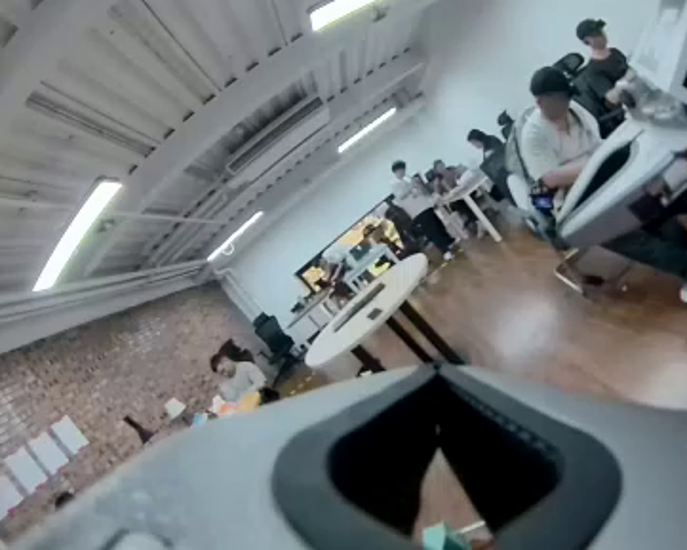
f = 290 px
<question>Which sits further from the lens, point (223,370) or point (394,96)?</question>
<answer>point (394,96)</answer>
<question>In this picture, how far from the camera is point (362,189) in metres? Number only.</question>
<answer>5.06</answer>
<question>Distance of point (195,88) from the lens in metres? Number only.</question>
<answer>2.09</answer>
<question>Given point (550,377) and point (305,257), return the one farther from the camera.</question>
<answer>point (305,257)</answer>
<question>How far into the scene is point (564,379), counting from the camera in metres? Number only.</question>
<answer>1.03</answer>
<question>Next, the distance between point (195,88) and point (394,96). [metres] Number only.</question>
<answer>3.59</answer>
